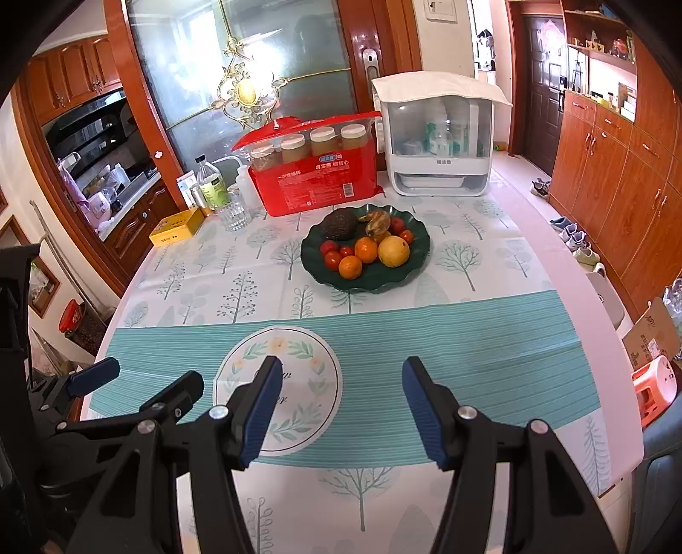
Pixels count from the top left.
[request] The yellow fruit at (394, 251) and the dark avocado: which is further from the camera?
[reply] the dark avocado
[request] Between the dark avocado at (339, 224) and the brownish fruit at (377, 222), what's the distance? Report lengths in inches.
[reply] I get 3.7in.
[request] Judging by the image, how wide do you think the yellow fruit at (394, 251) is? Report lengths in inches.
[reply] About 2.1in across.
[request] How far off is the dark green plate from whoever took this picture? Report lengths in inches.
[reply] 16.7in from the camera.
